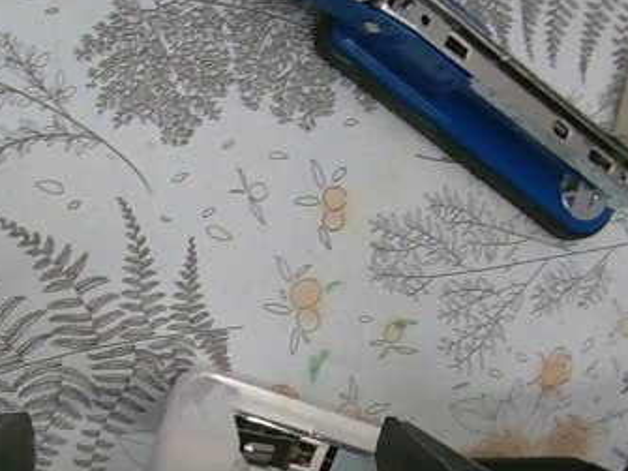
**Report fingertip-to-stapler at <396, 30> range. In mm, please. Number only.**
166

